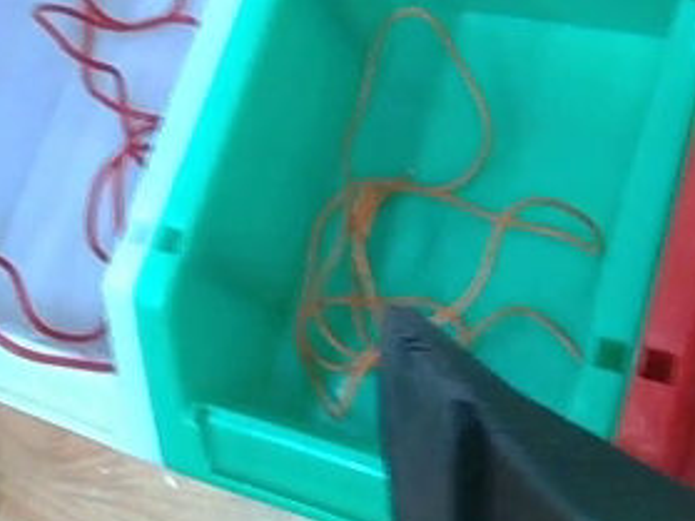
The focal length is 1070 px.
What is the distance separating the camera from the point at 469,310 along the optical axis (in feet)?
1.078

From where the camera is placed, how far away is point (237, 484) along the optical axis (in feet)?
0.979

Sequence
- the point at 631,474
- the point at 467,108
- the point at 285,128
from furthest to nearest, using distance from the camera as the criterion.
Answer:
the point at 467,108 → the point at 285,128 → the point at 631,474

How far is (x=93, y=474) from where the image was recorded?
0.351 m

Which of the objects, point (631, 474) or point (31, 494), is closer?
point (631, 474)

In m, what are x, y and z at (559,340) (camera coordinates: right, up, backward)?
(0.059, -0.022, -0.316)

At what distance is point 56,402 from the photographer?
323 millimetres

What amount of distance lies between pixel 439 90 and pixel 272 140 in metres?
0.073

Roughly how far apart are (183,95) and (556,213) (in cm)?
11.8

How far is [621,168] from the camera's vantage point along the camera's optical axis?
0.326 m

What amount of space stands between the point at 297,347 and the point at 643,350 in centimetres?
13.0

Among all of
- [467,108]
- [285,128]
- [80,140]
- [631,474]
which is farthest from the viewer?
[80,140]

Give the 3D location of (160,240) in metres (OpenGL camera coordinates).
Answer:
(-0.049, 0.005, -0.277)

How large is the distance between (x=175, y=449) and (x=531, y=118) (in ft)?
0.486

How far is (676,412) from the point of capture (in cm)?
23.4

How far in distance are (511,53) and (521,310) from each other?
8.4 cm

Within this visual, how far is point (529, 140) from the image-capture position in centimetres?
33.7

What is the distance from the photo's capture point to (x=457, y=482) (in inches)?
4.32

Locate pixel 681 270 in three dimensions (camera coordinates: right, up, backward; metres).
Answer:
(0.070, -0.002, -0.236)

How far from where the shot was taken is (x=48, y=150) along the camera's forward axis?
15.48 inches

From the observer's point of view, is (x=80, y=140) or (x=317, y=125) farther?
(x=80, y=140)

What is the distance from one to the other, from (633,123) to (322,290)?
10.6cm
